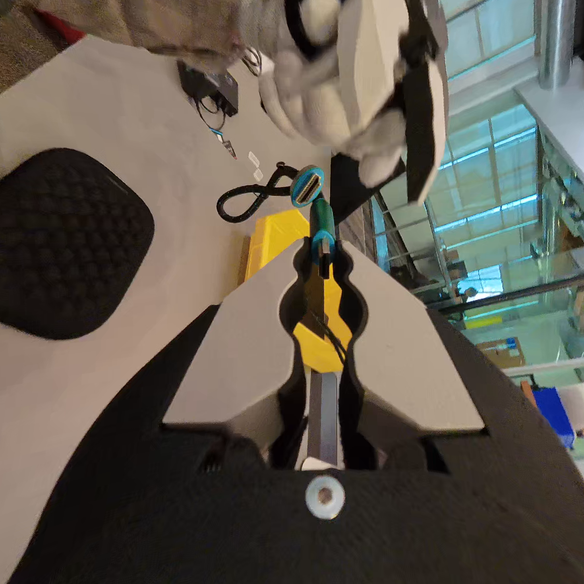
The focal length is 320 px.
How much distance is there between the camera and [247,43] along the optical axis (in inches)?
9.50

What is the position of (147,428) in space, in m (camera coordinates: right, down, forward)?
(-0.028, 0.026, 0.067)

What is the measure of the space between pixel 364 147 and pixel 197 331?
0.17 meters

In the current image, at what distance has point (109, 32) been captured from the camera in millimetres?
259

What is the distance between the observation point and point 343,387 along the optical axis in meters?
0.72

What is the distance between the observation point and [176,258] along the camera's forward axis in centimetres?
43.8

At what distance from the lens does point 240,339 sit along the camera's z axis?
3.38 inches

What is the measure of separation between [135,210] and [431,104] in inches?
13.08

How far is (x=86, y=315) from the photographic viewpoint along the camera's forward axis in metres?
0.31

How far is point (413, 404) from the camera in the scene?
2.63 inches

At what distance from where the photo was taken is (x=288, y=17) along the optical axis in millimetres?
161

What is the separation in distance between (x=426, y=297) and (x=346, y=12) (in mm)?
4714

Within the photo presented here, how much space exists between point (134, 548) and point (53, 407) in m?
0.30

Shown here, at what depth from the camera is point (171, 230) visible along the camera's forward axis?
0.44 meters

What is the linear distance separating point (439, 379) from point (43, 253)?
33.2cm

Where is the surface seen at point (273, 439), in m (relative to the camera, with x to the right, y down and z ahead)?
(-0.004, 0.034, 0.077)

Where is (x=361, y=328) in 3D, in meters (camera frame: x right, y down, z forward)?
(0.020, 0.010, 0.087)
